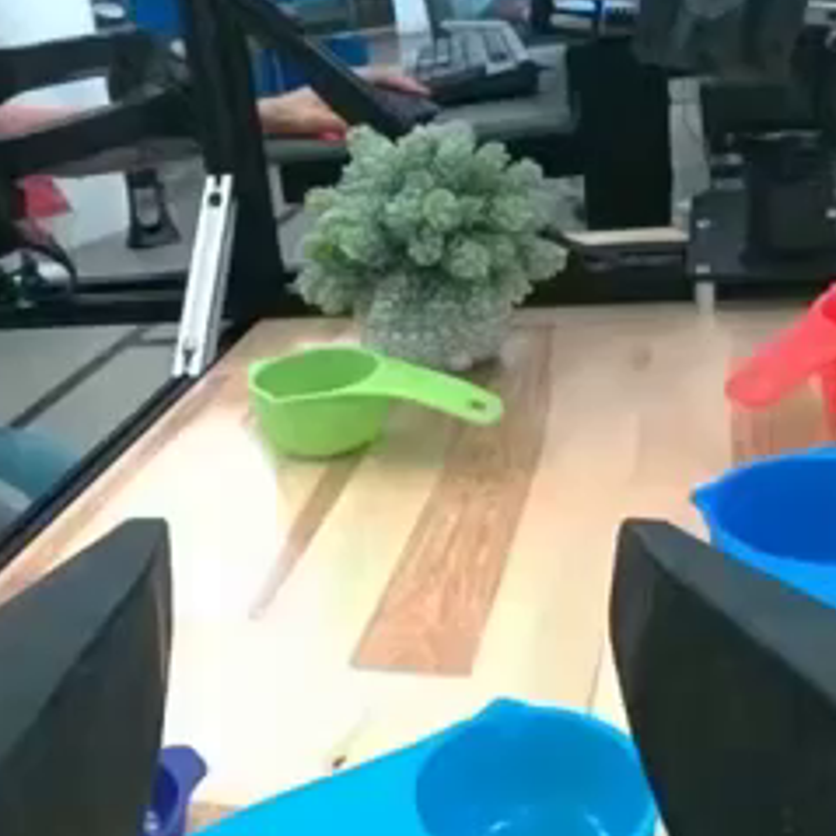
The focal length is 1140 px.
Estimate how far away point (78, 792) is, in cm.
7.6
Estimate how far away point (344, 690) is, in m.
0.394
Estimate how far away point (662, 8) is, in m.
0.504
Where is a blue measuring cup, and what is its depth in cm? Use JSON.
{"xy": [505, 809], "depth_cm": 31.6}
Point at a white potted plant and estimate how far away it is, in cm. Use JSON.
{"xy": [435, 250], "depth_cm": 61.5}
